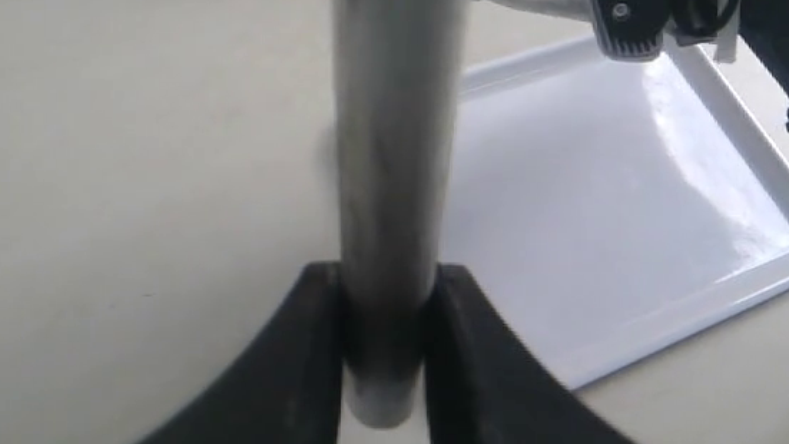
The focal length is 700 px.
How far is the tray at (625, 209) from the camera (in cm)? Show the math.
True size ≈ 19.6 cm
Opposite edges: (546, 47), (682, 339)
Size in the image = sqrt((682 - 546)^2 + (339 - 47)^2) = 322 px
Depth = focal length * true size / size in the image = 700 * 19.6 / 322 = 42.6 cm
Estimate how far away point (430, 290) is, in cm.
10.4
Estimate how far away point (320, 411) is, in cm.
8.2
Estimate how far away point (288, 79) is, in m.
0.440
